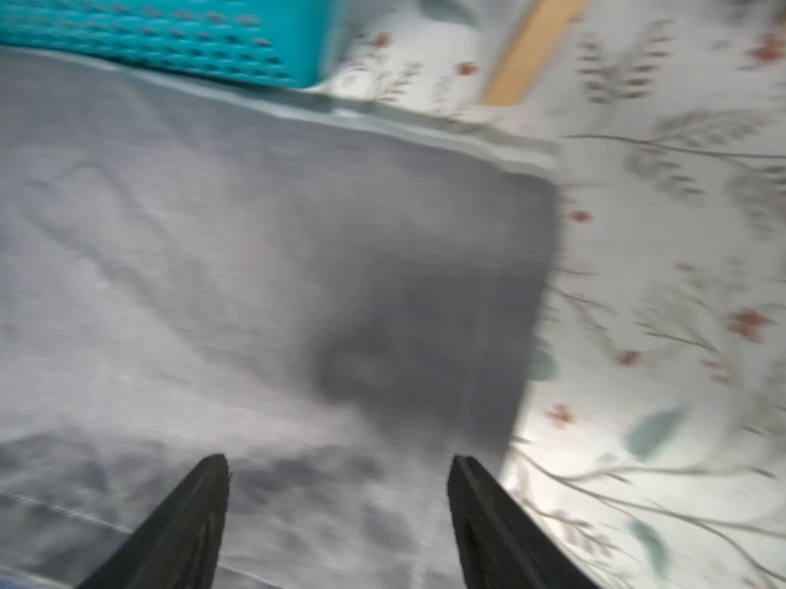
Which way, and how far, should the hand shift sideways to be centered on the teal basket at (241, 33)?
3.9 cm to the left.
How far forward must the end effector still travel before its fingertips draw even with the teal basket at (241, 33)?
8.5 cm.
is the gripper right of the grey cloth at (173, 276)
Yep.
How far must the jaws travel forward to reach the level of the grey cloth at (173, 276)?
7.7 cm.
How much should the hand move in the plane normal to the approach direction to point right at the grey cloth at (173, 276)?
8.0 cm to the left, then 2.2 cm up.
